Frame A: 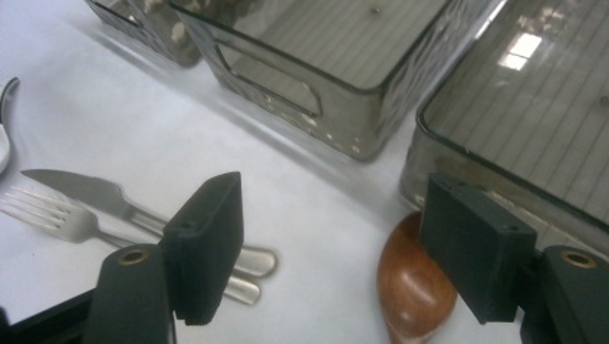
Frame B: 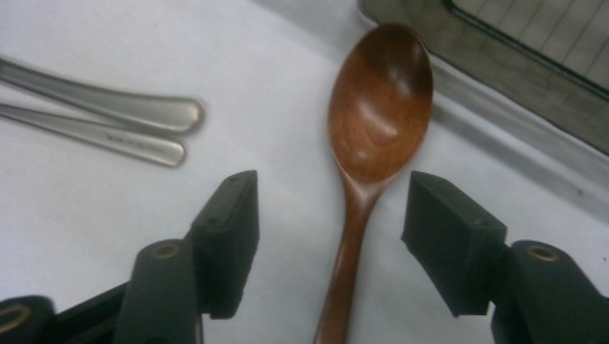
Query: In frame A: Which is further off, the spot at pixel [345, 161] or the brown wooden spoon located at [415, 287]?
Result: Seen from the camera, of the spot at pixel [345, 161] and the brown wooden spoon located at [415, 287] the further one is the spot at pixel [345, 161].
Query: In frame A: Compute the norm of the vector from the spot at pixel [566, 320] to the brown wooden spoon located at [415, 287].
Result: The straight-line distance between the spot at pixel [566, 320] and the brown wooden spoon located at [415, 287] is 11.7 centimetres.
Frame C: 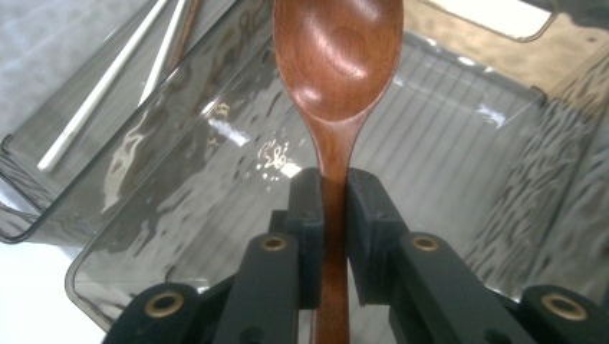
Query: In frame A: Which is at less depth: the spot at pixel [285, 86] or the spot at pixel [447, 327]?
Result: Of the spot at pixel [285, 86] and the spot at pixel [447, 327], the lower depth value goes to the spot at pixel [447, 327].
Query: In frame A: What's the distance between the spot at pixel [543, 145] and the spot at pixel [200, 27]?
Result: Going straight from the spot at pixel [543, 145] to the spot at pixel [200, 27] covers 22.8 centimetres.
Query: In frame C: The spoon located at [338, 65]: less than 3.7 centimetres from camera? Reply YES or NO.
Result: NO.
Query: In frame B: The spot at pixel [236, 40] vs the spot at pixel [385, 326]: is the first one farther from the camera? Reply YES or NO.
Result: YES.
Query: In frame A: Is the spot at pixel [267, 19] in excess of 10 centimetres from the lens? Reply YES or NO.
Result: YES.
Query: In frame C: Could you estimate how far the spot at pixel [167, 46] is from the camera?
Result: The distance between the camera and the spot at pixel [167, 46] comes out to 25.7 centimetres.
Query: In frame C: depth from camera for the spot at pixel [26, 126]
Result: Looking through the camera, the spot at pixel [26, 126] is about 24.9 centimetres away.
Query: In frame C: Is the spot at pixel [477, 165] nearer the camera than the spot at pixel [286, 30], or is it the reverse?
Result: Of the spot at pixel [477, 165] and the spot at pixel [286, 30], the one in front from the camera's view is the spot at pixel [286, 30].
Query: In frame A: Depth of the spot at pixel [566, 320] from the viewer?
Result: The spot at pixel [566, 320] lies at roughly 5.1 centimetres from the camera.
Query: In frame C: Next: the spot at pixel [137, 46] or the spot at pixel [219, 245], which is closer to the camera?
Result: In the depth comparison of the spot at pixel [137, 46] and the spot at pixel [219, 245], the closer one is the spot at pixel [219, 245].
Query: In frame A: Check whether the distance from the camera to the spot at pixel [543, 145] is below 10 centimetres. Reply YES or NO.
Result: NO.
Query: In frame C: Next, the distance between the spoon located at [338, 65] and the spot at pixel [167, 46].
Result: A straight line from the spoon located at [338, 65] to the spot at pixel [167, 46] would be 22.7 centimetres long.
